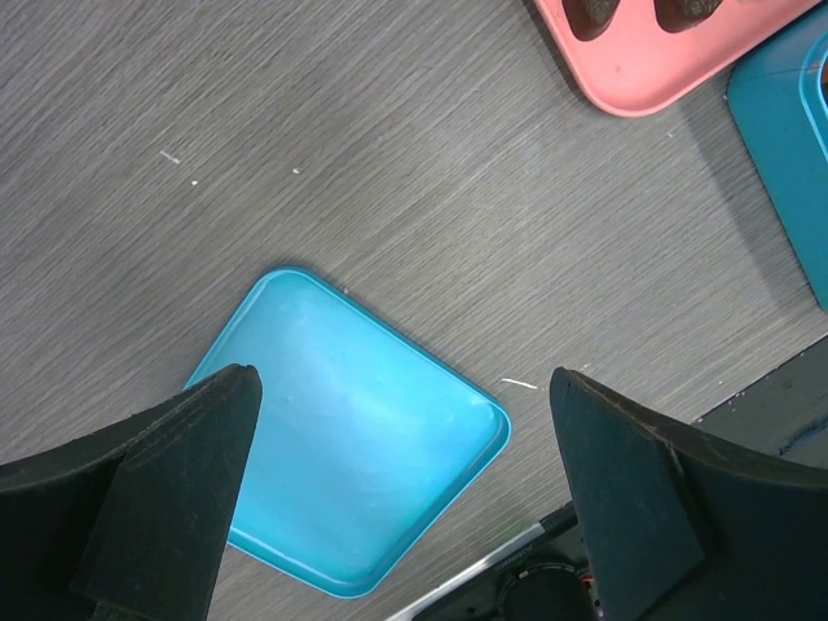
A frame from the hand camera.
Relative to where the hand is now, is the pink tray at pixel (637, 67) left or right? right
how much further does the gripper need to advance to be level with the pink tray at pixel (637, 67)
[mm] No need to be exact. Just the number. 188
